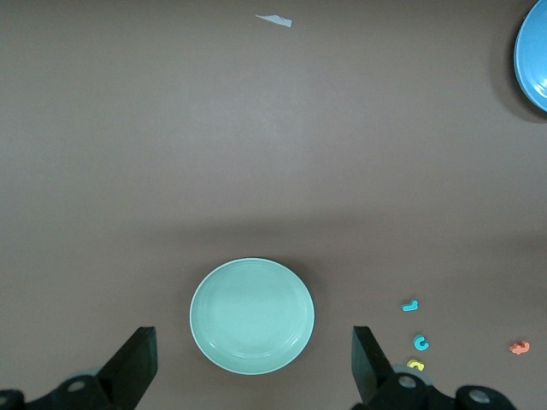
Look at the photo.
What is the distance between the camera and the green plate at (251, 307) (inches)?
21.5
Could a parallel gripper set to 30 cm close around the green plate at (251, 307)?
yes
